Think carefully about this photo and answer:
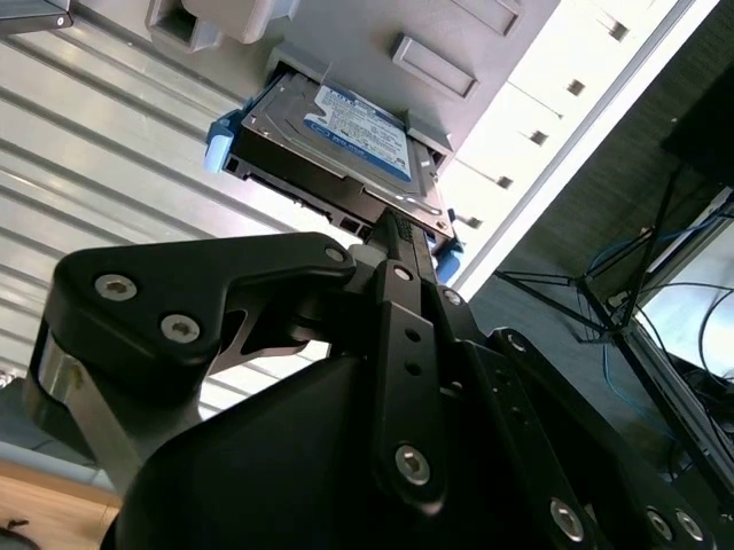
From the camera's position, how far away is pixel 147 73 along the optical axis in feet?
1.017

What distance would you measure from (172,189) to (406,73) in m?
0.199

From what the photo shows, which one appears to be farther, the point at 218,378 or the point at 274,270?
the point at 218,378

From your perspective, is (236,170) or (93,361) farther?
(236,170)

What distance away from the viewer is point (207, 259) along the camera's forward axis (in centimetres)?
9.0

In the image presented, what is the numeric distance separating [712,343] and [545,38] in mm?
1419

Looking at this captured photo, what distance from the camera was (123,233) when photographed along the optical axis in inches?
14.84

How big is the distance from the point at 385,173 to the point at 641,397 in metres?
1.813

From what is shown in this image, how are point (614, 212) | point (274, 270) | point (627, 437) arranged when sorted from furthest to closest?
point (627, 437), point (614, 212), point (274, 270)

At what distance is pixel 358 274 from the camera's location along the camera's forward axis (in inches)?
4.76

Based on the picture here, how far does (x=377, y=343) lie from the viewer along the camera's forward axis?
8.9 cm

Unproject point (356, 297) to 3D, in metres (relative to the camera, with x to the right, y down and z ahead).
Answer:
(-0.002, 0.006, 0.112)

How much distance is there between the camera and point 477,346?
99 millimetres

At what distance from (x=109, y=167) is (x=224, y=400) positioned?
258mm

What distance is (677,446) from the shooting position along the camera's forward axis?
175.5 cm

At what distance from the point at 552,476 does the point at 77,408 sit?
0.079 m

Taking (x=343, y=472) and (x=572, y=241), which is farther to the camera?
(x=572, y=241)

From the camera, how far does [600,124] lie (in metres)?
0.323

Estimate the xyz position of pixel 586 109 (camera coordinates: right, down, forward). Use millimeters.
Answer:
(156, -115, 318)

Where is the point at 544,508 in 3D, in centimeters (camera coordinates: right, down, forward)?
(2.6, 3.4, 6.4)

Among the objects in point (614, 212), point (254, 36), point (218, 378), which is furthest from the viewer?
point (614, 212)

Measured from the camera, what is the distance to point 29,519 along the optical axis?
0.823m

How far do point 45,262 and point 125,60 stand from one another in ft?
0.654
